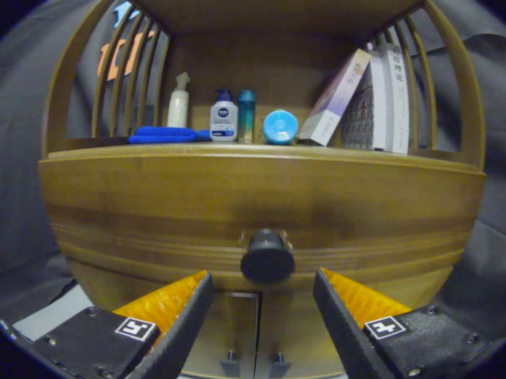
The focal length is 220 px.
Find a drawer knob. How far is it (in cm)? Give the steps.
Position in the image: (267, 258)
Edge pixels: (240, 263), (291, 252)
Apparent size = √((291 − 240)² + (263 − 252)²) = 52 px
Physical size ≈ 3.4 cm
Depth = focal length × physical size ÷ apparent size = 220 × 3.4 ÷ 52 = 14.4 cm
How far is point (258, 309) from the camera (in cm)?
18.3
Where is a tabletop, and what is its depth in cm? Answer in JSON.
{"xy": [259, 150], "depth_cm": 16.2}
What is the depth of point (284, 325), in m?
0.19
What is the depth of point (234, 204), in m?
0.17
